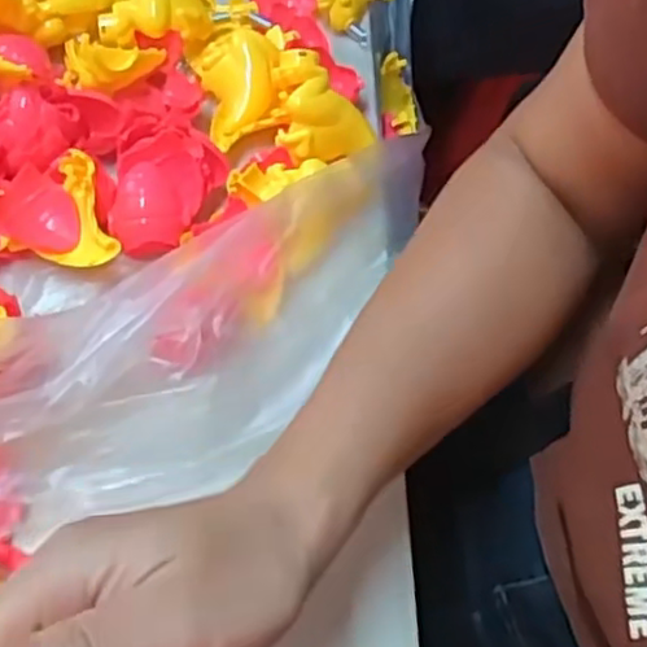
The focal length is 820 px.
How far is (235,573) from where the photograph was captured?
25.0cm

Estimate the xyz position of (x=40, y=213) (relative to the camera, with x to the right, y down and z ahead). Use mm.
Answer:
(-143, -56, 405)

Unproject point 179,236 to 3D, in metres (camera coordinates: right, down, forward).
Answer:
(-0.073, -0.045, 0.410)

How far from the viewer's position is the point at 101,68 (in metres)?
0.405

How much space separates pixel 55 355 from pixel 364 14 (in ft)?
0.993

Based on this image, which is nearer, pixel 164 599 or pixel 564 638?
pixel 164 599

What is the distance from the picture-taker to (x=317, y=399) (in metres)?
0.332

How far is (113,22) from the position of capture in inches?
18.37

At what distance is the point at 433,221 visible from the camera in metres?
0.368

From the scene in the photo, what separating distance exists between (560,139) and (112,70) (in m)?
0.226

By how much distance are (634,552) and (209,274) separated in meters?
0.204

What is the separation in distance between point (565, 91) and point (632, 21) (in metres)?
0.049

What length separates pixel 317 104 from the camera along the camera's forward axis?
0.431m

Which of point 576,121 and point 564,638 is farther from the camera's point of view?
point 564,638

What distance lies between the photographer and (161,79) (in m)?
0.459

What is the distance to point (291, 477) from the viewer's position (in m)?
0.293

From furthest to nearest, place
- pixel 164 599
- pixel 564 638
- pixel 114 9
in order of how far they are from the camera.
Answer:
pixel 114 9, pixel 564 638, pixel 164 599

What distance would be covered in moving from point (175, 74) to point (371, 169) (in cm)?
12.7

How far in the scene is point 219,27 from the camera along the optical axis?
0.486 meters

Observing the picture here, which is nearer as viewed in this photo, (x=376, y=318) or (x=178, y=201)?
(x=376, y=318)

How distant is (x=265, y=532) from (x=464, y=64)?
0.797 m

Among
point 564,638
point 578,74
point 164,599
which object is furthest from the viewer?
point 564,638

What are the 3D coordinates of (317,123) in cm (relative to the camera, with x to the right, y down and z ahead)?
(-0.3, -10.8, 43.1)
